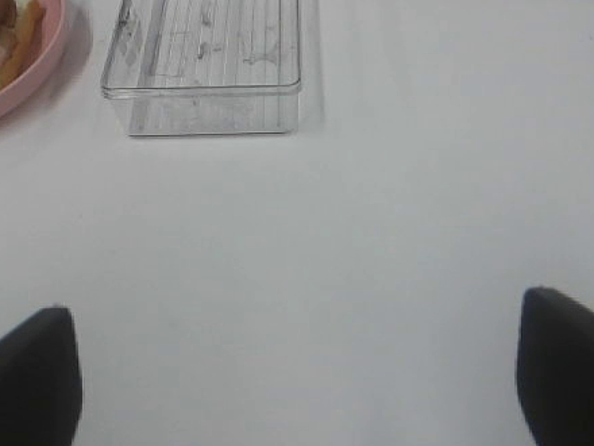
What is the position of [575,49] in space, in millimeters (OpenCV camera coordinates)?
(214, -133, 516)

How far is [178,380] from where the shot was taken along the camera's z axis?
1.216 feet

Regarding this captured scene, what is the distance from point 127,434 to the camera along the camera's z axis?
355mm

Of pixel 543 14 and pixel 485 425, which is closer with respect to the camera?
pixel 485 425

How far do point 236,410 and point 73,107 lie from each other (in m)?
0.26

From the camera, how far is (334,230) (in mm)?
424

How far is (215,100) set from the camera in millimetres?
447

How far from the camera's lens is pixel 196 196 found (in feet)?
1.45

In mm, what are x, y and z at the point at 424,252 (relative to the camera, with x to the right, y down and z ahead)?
(77, 17, 414)

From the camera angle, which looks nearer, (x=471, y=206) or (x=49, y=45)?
(x=471, y=206)

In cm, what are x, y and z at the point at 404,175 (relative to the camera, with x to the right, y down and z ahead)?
(7.1, -3.2, 44.9)

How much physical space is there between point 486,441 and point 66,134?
335 millimetres

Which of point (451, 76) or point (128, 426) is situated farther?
point (451, 76)

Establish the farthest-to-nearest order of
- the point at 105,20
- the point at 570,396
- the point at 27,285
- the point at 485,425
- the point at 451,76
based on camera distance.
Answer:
1. the point at 105,20
2. the point at 451,76
3. the point at 27,285
4. the point at 485,425
5. the point at 570,396

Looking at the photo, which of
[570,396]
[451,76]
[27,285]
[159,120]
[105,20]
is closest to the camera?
[570,396]

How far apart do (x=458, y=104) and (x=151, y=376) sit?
280mm

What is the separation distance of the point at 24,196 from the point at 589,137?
0.38m

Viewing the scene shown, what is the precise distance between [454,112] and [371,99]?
0.06 metres

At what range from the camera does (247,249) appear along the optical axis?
16.46 inches

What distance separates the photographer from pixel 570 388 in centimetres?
10.5

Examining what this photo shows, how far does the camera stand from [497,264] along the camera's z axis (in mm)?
408

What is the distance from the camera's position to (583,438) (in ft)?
0.34
